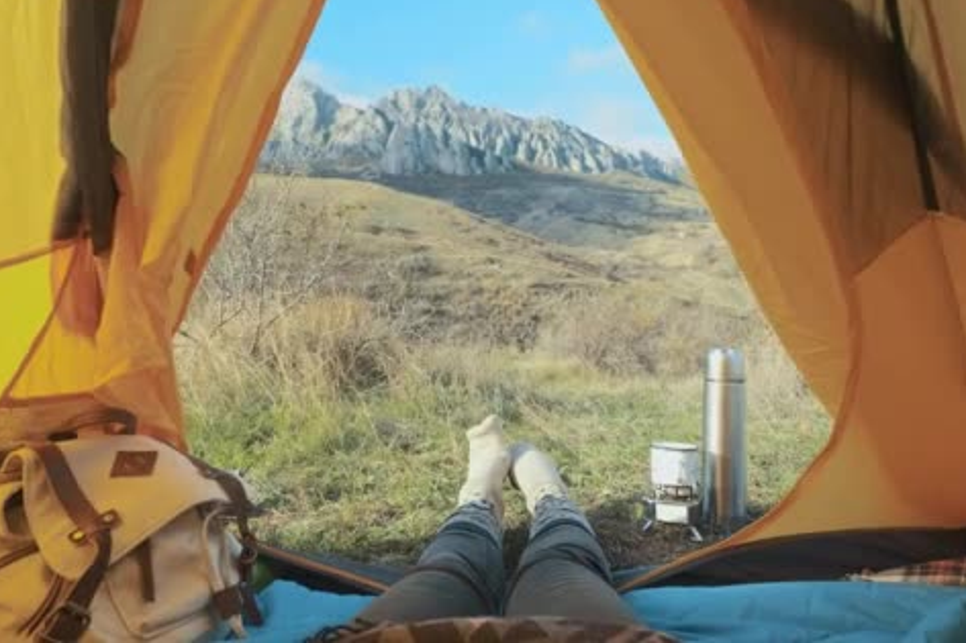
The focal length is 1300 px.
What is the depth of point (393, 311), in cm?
280.9
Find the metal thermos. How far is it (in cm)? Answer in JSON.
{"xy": [723, 439], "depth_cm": 221.2}
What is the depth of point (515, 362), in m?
2.837
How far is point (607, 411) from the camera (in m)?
2.760
